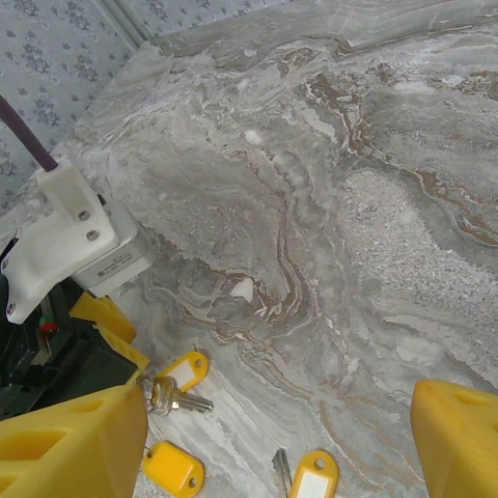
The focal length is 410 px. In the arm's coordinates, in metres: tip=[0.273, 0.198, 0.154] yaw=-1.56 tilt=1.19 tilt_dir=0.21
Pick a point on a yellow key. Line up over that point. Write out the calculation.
Yellow key: at (317, 472)
Going straight down, the gripper lands at: (412, 493)
Error right in the image ≈ -0.046 m
Error up in the image ≈ 0.013 m
Image right, in the arm's axes = (cos(yaw), sin(yaw)) = (cos(-1.56), sin(-1.56)) = (0.011, -1.000)
Image up, in the arm's axes = (-sin(yaw), cos(yaw)) = (1.000, 0.011)
Move = error right · image right + error up · image up = -0.046 · (0.011, -1.000) + 0.013 · (1.000, 0.011) = (0.012, 0.046) m
New position = tip + move = (0.273, 0.198) + (0.012, 0.046) = (0.285, 0.244) m
Length of the move = √(0.012² + 0.046²) = 0.048 m
Lined up already (within 0.02 m)? 0.048 ≥ 0.02, so no
